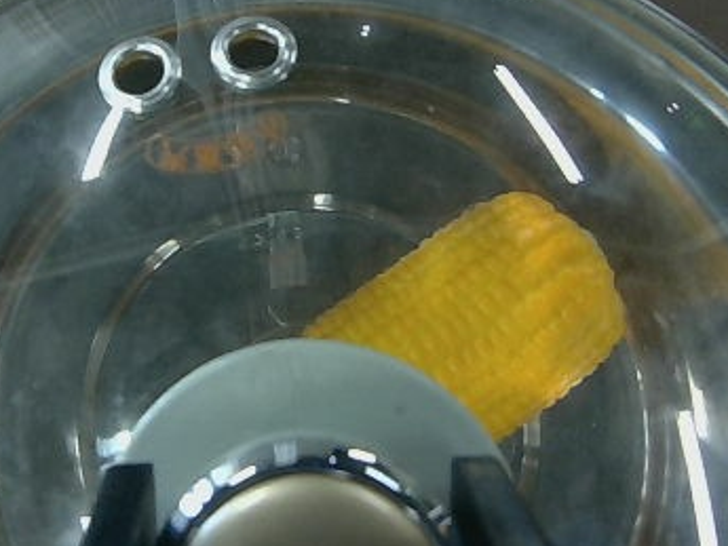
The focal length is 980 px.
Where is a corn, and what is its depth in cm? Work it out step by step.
Position in the image: (505, 306)
Edges: (421, 246), (539, 410)
Size in the image = √((539 - 421)² + (410 - 246)²) = 202 px
Real size ≈ 4.8 cm
Depth = focal length × real size / size in the image = 980 × 4.8 / 202 = 23.3 cm
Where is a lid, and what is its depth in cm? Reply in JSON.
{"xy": [205, 123], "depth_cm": 23.7}
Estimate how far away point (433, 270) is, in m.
0.24
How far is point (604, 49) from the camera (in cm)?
20.8
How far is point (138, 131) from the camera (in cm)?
23.4
